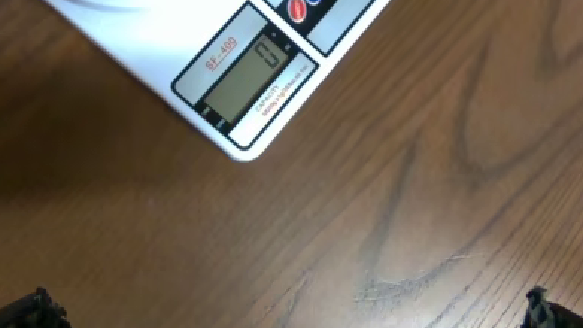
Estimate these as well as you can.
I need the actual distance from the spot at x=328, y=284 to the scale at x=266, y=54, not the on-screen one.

It comes to 13.8 cm.

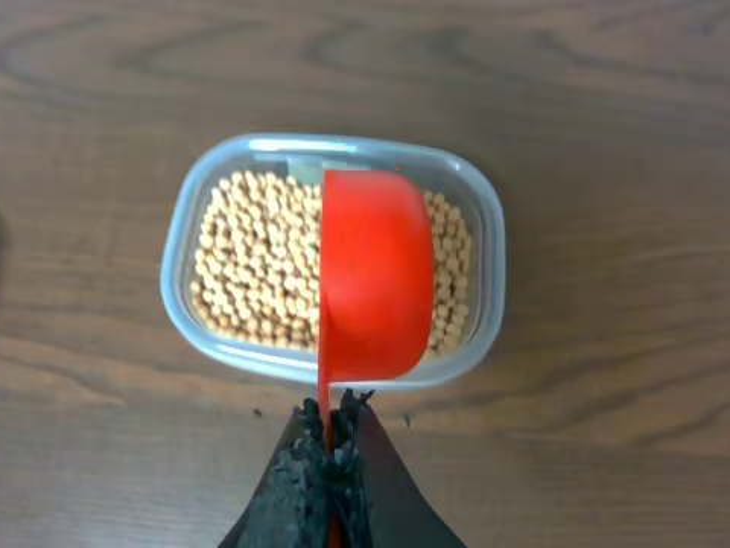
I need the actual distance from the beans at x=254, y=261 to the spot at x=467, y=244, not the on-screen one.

It comes to 10.8 cm.

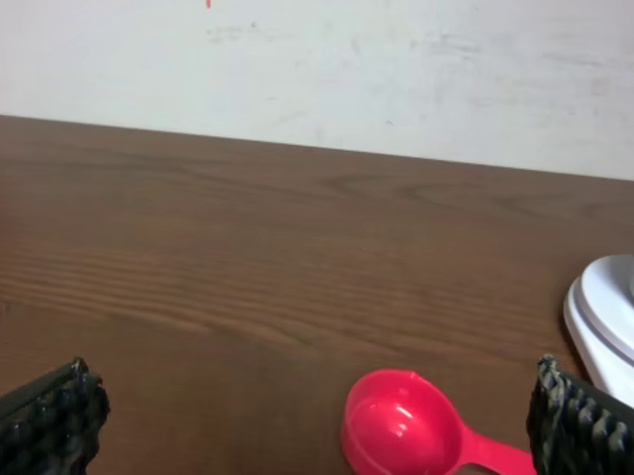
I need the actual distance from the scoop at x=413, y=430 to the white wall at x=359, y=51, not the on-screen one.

It comes to 42.0 cm.

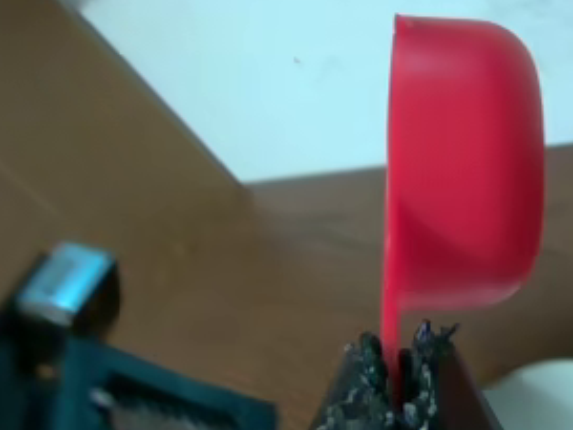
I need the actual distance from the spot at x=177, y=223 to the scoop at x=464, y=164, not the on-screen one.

It comes to 96.9 cm.

